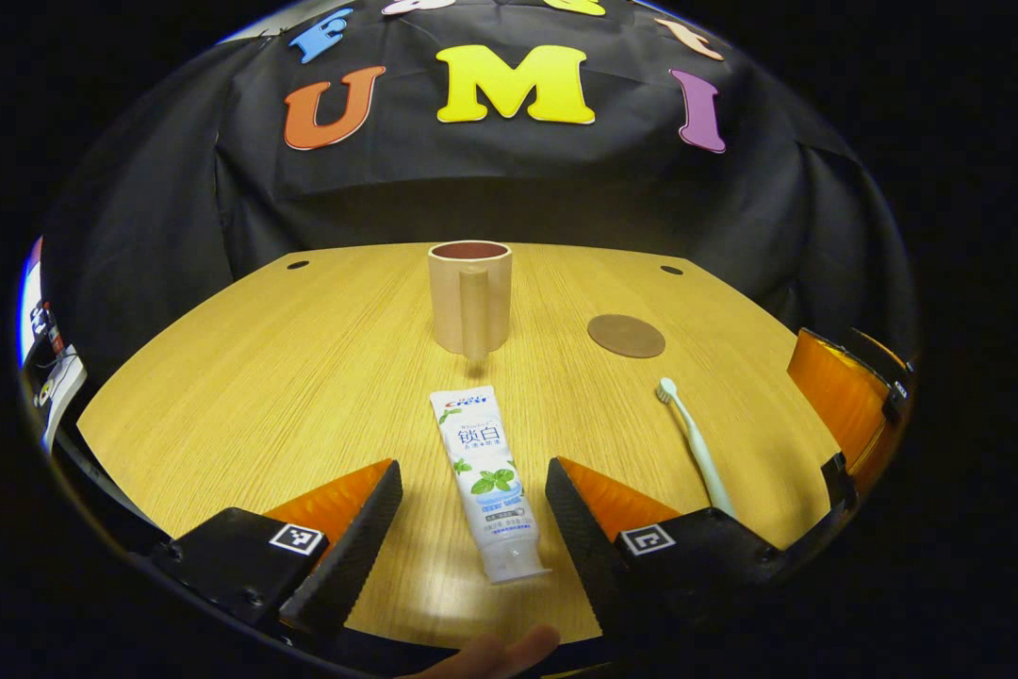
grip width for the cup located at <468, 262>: 6.8 cm
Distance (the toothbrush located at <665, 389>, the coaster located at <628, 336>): 10.8 cm
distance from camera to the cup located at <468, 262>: 22.7 cm
